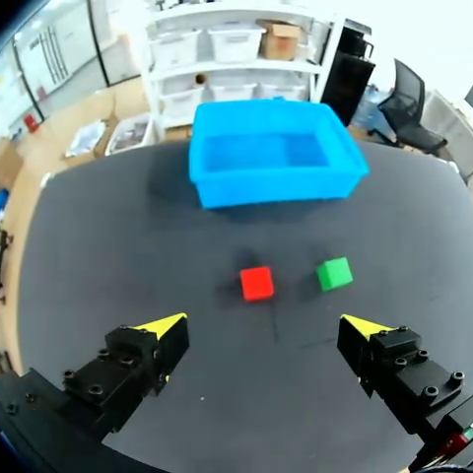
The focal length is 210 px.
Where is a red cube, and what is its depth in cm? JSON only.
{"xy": [257, 285], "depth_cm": 21.4}
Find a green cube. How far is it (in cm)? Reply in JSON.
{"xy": [334, 273], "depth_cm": 22.8}
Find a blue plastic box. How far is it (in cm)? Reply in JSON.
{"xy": [257, 152], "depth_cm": 32.3}
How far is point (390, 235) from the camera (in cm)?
29.3
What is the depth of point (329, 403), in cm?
18.9
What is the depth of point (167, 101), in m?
1.020
